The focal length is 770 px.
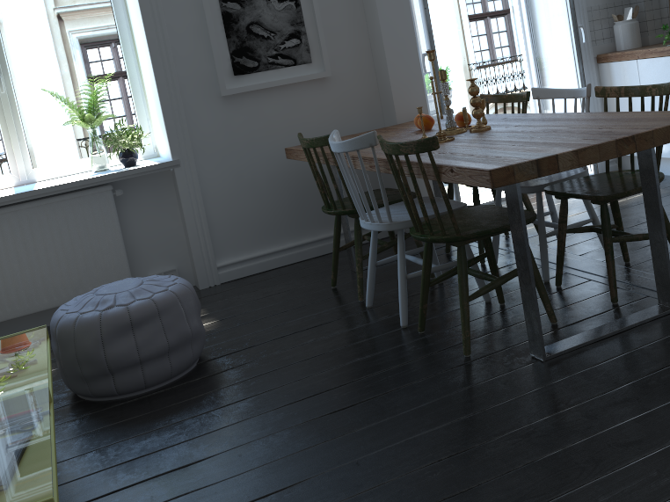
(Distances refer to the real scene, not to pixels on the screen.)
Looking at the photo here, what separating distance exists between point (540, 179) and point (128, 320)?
1900 mm

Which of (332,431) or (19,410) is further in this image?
(19,410)

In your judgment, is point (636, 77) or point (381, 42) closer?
point (381, 42)

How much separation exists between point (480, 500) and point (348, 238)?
2.39 m

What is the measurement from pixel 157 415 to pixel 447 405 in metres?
1.09

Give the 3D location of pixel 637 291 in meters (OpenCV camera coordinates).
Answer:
(1.24, 0.17, 3.16)

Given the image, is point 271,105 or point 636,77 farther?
point 636,77

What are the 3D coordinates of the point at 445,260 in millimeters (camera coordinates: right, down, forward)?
(595, 51, 4181)

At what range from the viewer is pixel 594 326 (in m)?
2.91

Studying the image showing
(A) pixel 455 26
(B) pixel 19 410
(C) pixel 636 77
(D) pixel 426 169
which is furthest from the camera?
(A) pixel 455 26

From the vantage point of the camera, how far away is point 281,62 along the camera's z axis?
457 centimetres

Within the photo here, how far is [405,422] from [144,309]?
1197mm

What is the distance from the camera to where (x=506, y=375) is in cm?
266

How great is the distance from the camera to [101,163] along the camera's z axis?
455 centimetres

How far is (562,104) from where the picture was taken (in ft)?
50.9

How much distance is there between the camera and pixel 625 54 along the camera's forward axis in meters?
5.08

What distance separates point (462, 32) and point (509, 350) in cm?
1216

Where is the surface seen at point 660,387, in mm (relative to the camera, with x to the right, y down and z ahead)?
(988, 412, 2363)

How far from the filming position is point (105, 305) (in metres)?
3.16

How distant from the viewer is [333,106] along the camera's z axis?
4.73m

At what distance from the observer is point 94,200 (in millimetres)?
4353

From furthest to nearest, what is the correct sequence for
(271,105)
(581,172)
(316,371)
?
(271,105)
(581,172)
(316,371)

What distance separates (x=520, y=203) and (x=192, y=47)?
2.52m
